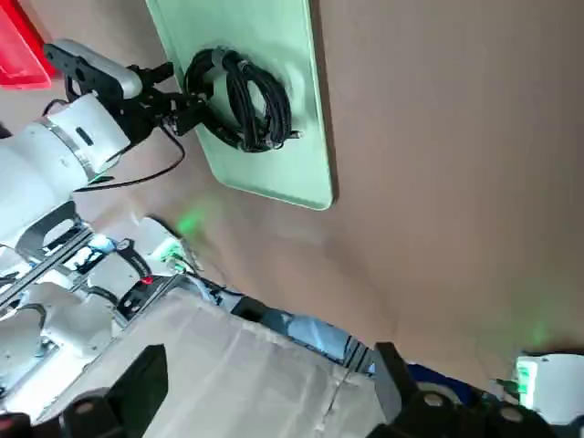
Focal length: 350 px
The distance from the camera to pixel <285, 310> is 100.9 centimetres.
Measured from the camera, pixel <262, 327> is 165.2 centimetres away.
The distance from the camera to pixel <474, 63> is 35.0 centimetres.
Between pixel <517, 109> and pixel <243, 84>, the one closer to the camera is pixel <517, 109>.
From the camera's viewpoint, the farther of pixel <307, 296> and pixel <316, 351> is pixel <316, 351>.
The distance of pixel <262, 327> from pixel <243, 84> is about 135.6 centimetres.
